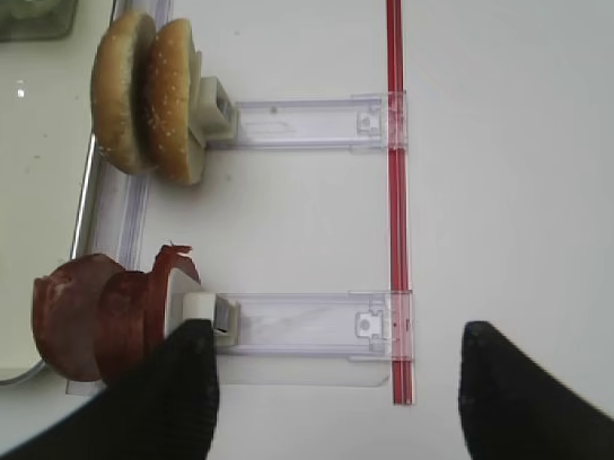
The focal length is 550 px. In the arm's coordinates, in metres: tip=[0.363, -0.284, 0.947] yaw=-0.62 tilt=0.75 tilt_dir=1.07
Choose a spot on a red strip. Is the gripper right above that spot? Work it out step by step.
Red strip: at (397, 155)
Where the gripper would land: (373, 397)
Gap right in the image ≈ 0.018 m
Gap up in the image ≈ 0.143 m
Image right, in the arm's axes = (cos(yaw), sin(yaw)) = (cos(-0.62), sin(-0.62)) = (0.814, -0.581)
Image up, in the arm's axes = (-sin(yaw), cos(yaw)) = (0.581, 0.814)
Move = gap right × image right + gap up × image up = 0.018 × (0.814, -0.581) + 0.143 × (0.581, 0.814) = (0.098, 0.106) m
New position = tip + move = (0.363, -0.284) + (0.098, 0.106) = (0.461, -0.178) m
Length of the move = √(0.098² + 0.106²) = 0.144 m
Lined up (within 0.02 m)? 0.144 ≥ 0.02, so no
